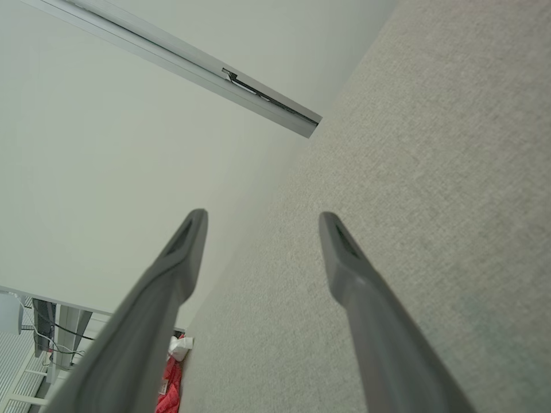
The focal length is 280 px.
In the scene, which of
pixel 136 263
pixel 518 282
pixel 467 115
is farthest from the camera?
pixel 136 263

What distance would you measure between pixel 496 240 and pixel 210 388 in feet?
1.222

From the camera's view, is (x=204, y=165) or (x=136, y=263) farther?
(x=136, y=263)

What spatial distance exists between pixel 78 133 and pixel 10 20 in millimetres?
252

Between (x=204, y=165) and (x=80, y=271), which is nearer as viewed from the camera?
(x=204, y=165)

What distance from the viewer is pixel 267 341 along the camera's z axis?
27.6 centimetres

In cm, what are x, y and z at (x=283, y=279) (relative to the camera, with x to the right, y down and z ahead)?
(0.8, 7.5, 29.3)

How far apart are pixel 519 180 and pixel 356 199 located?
11.3cm

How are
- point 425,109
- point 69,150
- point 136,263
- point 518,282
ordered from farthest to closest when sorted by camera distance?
point 136,263, point 69,150, point 425,109, point 518,282

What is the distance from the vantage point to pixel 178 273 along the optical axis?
8.0 centimetres

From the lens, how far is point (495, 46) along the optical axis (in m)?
0.166

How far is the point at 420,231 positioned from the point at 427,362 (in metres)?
0.125

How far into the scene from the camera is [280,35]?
1.860 ft

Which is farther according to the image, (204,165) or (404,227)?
(204,165)

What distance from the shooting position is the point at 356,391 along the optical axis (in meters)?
0.168

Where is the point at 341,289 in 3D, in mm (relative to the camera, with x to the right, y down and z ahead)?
(19, 24, 83)

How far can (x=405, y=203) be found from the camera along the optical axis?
7.25 inches

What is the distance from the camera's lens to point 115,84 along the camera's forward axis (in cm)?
60.4

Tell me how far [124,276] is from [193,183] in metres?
0.481

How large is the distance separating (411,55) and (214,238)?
75.2 centimetres

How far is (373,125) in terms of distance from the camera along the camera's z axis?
25.2 cm

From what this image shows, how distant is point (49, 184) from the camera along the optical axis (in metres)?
0.740

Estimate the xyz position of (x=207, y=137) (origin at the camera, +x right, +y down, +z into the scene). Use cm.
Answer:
(-16.8, -17.2, 69.0)
